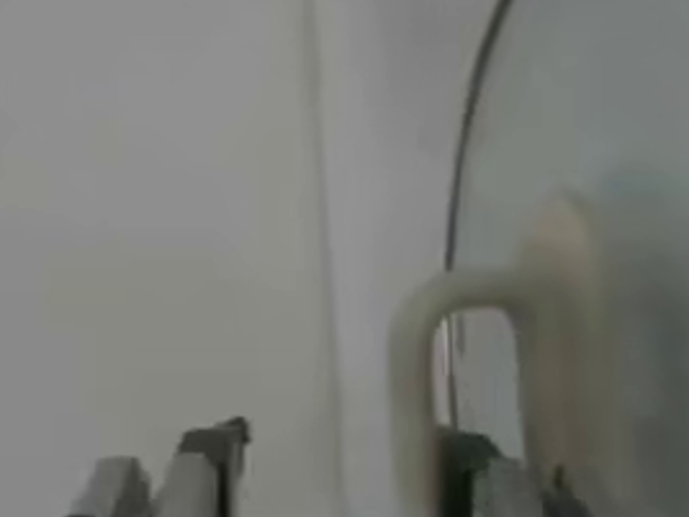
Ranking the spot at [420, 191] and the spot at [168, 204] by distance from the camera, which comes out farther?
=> spot at [168, 204]
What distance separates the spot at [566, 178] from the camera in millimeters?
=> 264
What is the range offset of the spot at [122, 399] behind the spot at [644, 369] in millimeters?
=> 314
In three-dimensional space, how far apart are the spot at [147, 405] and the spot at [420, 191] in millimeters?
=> 276
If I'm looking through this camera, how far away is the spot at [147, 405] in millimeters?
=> 569
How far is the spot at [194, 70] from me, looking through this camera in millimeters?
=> 560
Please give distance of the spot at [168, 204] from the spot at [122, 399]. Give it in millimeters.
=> 135
